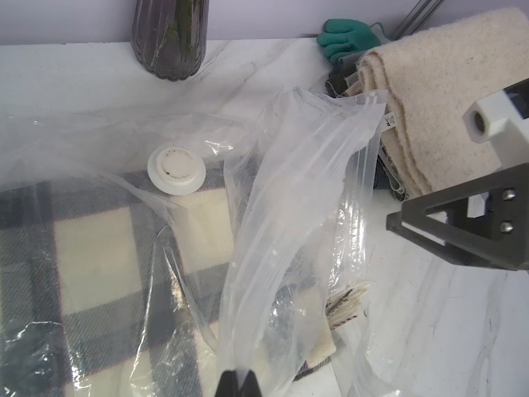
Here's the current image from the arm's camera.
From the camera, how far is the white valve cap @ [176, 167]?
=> Roughly 332 mm.
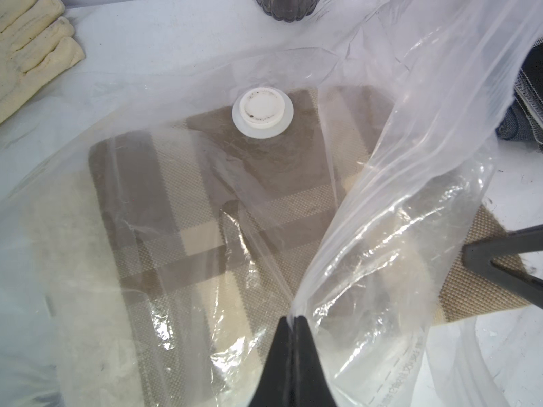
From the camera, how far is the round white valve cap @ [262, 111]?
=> Roughly 274 mm.
